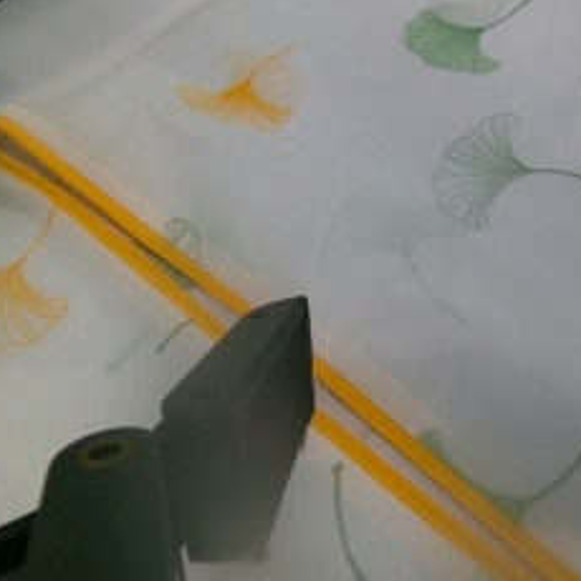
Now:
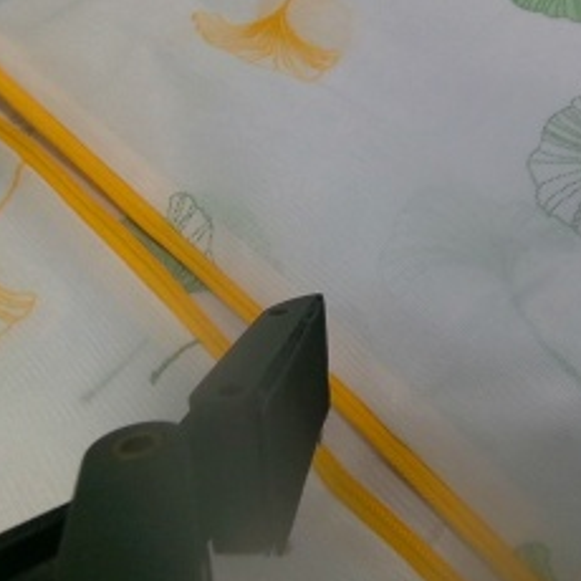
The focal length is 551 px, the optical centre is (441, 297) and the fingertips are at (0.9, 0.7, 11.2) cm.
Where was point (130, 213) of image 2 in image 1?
[137, 236]
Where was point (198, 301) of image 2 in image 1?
[192, 295]
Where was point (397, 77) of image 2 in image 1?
[336, 123]
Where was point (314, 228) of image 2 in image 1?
[274, 236]
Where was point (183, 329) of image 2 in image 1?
[180, 314]
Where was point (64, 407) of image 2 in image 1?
[94, 377]
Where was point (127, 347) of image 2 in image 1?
[140, 330]
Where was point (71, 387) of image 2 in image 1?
[99, 362]
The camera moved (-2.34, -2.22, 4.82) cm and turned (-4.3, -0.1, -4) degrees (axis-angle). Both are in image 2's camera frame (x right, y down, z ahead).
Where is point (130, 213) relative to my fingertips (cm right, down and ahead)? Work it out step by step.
Same point in image 1: (137, 236)
Lens distortion: small
Without the rotation = (137, 236) rotated by (4.3, 0.1, 4) degrees = (141, 172)
Parallax in y = 172 - 213 = -41 px
Pixels from centre = 172 - 297 = -125 px
Depth = (focal length · move down - pixels from centre · move ahead) / parallax = (551 · (-2.22) - (-125) · 4.82) / (-41) = (-1223.22 - (-602.5)) / (-41) = -620.72 / (-41) = 15.1 cm
Right of the camera = (x - centre x) · depth / focal length = (130 - 441) · 15.1 / 551 = -8.5 cm
Down from the camera = (y - centre y) · depth / focal length = (213 - 297) · 15.1 / 551 = -2.3 cm
From the fingertips = (right, down, depth) - fingertips = (-8.5, -2.3, 15.1) - (0.9, 0.7, 11.2) = (-9.4, -3.0, 3.9) cm
Between the fingers? no
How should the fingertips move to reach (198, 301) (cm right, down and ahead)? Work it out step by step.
Same point in image 1: (192, 295)
Lens distortion: small
Without the rotation = (192, 295) rotated by (4.3, 0.1, 4) degrees = (194, 236)
Parallax in y = 236 - 301 = -65 px
Pixels from centre = 236 - 297 = -61 px
Depth = (focal length · move down - pixels from centre · move ahead) / parallax = (551 · (-2.22) - (-61) · 4.82) / (-65) = (-1223.22 - (-294.02)) / (-65) = -929.2 / (-65) = 14.3 cm
Right of the camera = (x - centre x) · depth / focal length = (198 - 441) · 14.3 / 551 = -6.3 cm
Down from the camera = (y - centre y) · depth / focal length = (301 - 297) · 14.3 / 551 = 0.1 cm
From the fingertips = (right, down, depth) - fingertips = (-6.3, 0.1, 14.3) - (0.9, 0.7, 11.2) = (-7.2, -0.6, 3.1) cm
Between the fingers? no
